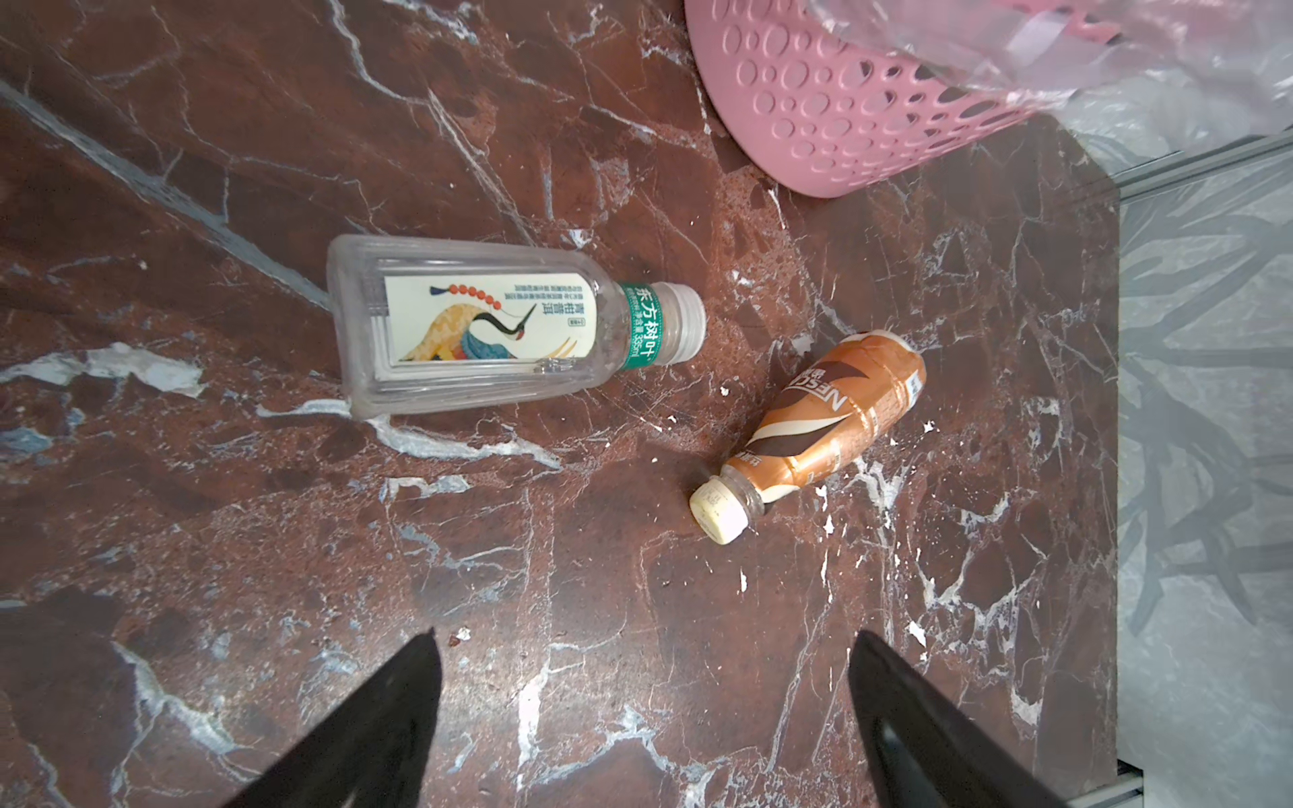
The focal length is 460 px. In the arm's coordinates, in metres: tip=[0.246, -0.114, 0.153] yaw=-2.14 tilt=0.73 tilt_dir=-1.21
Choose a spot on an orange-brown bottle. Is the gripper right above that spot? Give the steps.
Orange-brown bottle: pixel (825, 426)
Going straight down, the gripper lands at: (498, 543)
Gap right in the picture ≈ 0.168 m
Gap up in the picture ≈ 0.055 m
Picture right, in the arm's axes = (cos(yaw), sin(yaw)) = (cos(-2.14), sin(-2.14)) = (-0.539, -0.842)
Picture up, in the arm's axes = (-sin(yaw), cos(yaw)) = (0.842, -0.539)
Move = gap right × picture right + gap up × picture up = 0.168 × (-0.539, -0.842) + 0.055 × (0.842, -0.539) = (-0.044, -0.171) m
Goal = tip + move = (0.246, -0.114) + (-0.044, -0.171) = (0.202, -0.285) m
Distance to move = √((-0.044)² + (-0.171)²) = 0.177 m
Lined up (within 0.02 m)? 0.177 ≥ 0.02, so no
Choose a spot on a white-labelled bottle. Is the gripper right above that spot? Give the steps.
White-labelled bottle: pixel (482, 325)
Going straight down, the gripper lands at: (498, 543)
Gap right in the picture ≈ -0.021 m
Gap up in the picture ≈ 0.083 m
Picture right, in the arm's axes = (cos(yaw), sin(yaw)) = (cos(-2.14), sin(-2.14)) = (-0.539, -0.842)
Picture up, in the arm's axes = (-sin(yaw), cos(yaw)) = (0.842, -0.539)
Move = gap right × picture right + gap up × picture up = -0.021 × (-0.539, -0.842) + 0.083 × (0.842, -0.539) = (0.081, -0.027) m
Goal = tip + move = (0.246, -0.114) + (0.081, -0.027) = (0.327, -0.141) m
Distance to move = √(0.081² + (-0.027)²) = 0.085 m
Lined up (within 0.02 m)? 0.085 ≥ 0.02, so no
